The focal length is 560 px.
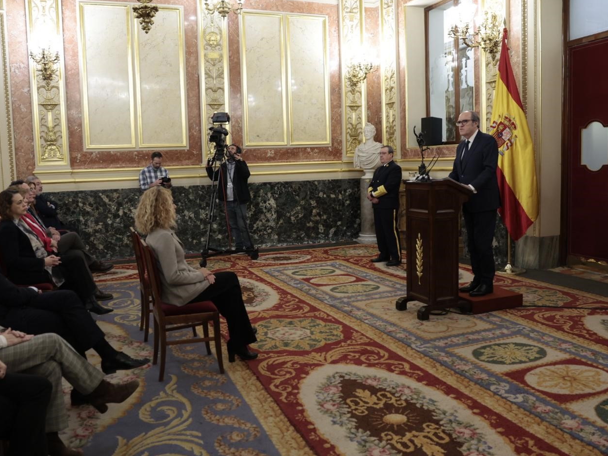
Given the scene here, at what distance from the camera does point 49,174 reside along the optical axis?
741 centimetres

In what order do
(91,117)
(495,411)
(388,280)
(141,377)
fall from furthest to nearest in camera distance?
(91,117), (388,280), (141,377), (495,411)

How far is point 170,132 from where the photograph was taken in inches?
317

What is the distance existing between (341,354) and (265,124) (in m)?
5.44

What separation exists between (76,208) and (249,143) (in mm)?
2682

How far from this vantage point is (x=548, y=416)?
9.19 ft

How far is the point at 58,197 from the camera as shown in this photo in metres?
7.44

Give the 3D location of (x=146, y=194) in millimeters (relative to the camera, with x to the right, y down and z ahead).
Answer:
(-985, -210, 3430)

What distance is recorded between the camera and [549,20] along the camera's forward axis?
6.33m

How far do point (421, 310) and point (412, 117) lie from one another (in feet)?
15.4

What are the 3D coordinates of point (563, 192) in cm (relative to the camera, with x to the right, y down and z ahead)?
(299, -41, 657)

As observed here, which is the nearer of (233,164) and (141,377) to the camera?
(141,377)

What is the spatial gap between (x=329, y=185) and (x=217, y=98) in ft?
7.34

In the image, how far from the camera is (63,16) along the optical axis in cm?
736

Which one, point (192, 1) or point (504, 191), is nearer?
point (504, 191)

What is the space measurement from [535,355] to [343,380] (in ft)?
4.29

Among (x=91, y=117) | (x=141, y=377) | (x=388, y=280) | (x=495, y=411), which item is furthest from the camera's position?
(x=91, y=117)

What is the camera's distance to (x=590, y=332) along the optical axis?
4089 millimetres

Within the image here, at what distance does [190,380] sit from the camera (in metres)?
3.35

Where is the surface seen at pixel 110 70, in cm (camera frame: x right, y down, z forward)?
(-272, -220, 766)

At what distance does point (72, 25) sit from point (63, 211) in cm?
256

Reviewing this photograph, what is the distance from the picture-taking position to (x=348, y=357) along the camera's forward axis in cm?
369

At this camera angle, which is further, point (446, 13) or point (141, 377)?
point (446, 13)
